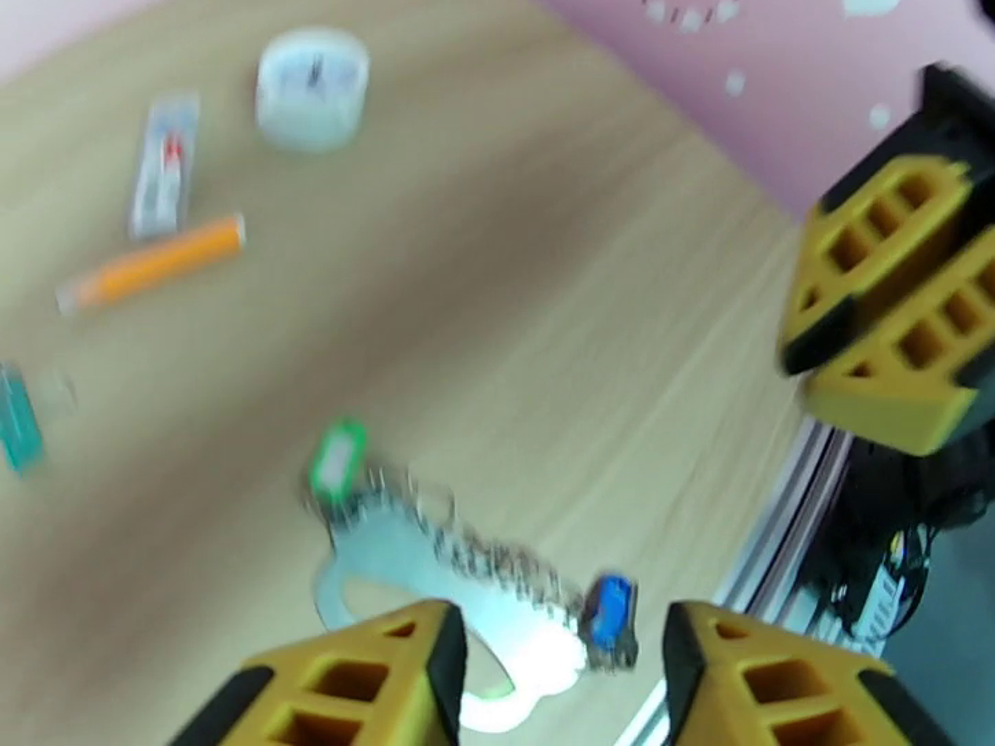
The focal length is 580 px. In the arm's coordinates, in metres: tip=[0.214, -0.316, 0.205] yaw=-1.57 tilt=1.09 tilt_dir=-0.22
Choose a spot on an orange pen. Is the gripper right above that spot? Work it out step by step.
Orange pen: at (180, 254)
Where the gripper would land: (406, 641)
Gap right in the image ≈ -0.165 m
Gap up in the image ≈ 0.181 m
Image right, in the arm's axes = (cos(yaw), sin(yaw)) = (cos(-1.57), sin(-1.57)) = (0.001, -1.000)
Image up, in the arm's axes = (-sin(yaw), cos(yaw)) = (1.000, 0.001)
Move = gap right × image right + gap up × image up = -0.165 × (0.001, -1.000) + 0.181 × (1.000, 0.001) = (0.181, 0.165) m
Target = tip + move = (0.214, -0.316) + (0.181, 0.165) = (0.395, -0.151) m
Distance to move = √(0.181² + 0.165²) = 0.245 m
Lined up (within 0.02 m)? 0.245 ≥ 0.02, so no
